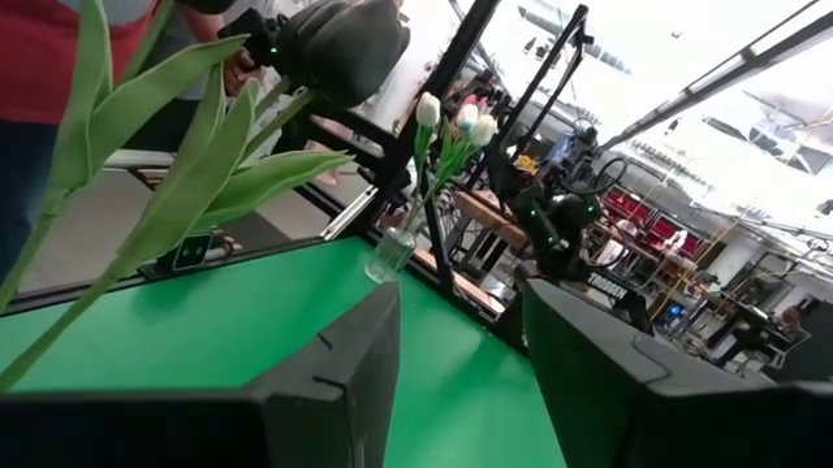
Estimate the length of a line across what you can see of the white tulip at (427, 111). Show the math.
Actual size ≈ 5.1 cm
Edges: (425, 127), (430, 93)
Size in pixels = √((430 - 425)² + (127 - 93)²) = 34 px
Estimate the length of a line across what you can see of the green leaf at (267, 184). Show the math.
Actual size ≈ 1.6 cm
Edges: (258, 166), (273, 196)
Size in pixels = √((273 - 258)² + (196 - 166)²) = 34 px
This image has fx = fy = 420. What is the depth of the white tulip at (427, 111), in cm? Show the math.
Distance = focal length × actual size / size in pixels = 420 × 5.1 / 34 = 63.0 cm
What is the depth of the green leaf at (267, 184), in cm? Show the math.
Distance = focal length × actual size / size in pixels = 420 × 1.6 / 34 = 19.8 cm
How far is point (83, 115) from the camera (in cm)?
16.3
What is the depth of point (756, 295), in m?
5.059
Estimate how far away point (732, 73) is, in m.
2.864
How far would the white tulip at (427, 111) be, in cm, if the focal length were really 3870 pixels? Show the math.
Distance = focal length × actual size / size in pixels = 3870 × 5.1 / 34 = 580.5 cm
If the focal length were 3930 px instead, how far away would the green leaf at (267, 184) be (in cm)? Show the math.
Distance = focal length × actual size / size in pixels = 3930 × 1.6 / 34 = 184.9 cm
